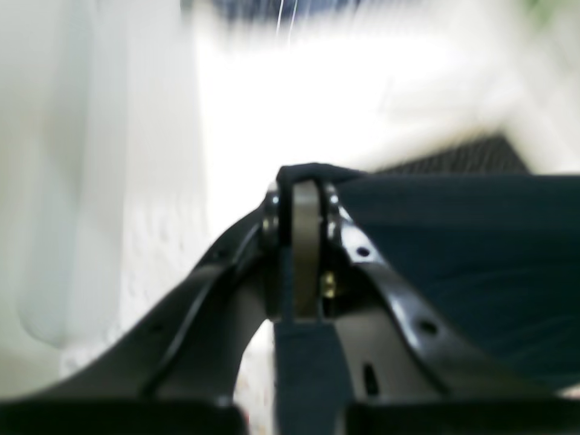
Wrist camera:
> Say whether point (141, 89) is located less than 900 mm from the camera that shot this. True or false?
true
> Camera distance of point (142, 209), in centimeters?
Maybe 38 cm.
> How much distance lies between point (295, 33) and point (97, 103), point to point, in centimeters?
Estimated: 28 cm.
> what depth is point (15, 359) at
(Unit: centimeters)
Estimated at 32 cm.
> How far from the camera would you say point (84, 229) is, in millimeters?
That's 364 mm.
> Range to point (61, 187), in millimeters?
Close to 375 mm.
